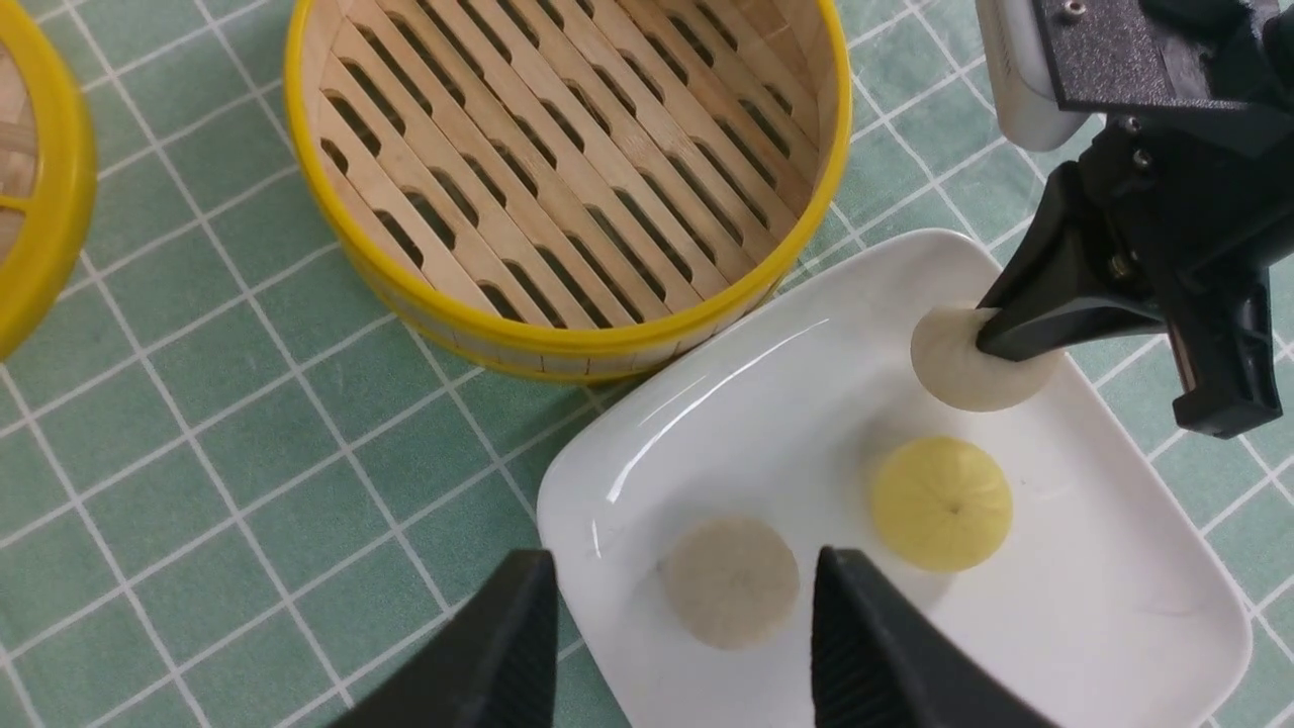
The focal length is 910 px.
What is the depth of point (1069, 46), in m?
0.216
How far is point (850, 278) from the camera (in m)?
0.398
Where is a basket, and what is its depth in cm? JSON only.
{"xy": [572, 153], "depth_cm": 39.2}
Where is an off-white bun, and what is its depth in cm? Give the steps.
Pixel: (982, 382)
Edges: (918, 323), (1032, 396)
Size in pixels = sqrt((1032 - 918)^2 + (396 - 323)^2) = 135 px
Actual size ≈ 5.3 cm
Depth = focal length * actual size / size in pixels = 910 * 5.3 / 135 = 35.7 cm
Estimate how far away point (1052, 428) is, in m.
0.407
